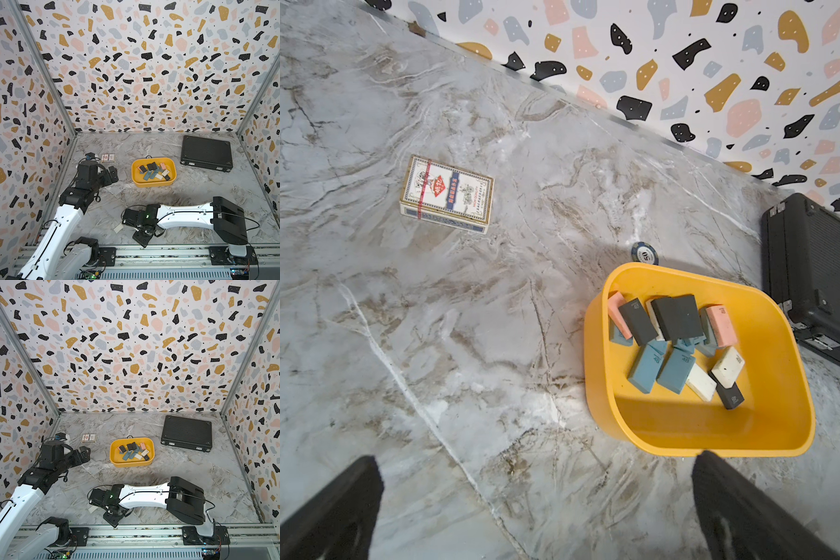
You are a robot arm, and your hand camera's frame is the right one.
For the tool tip to get to the printed card pack at 447,194, move it 9 cm to the left, 3 cm up and 27 cm forward.
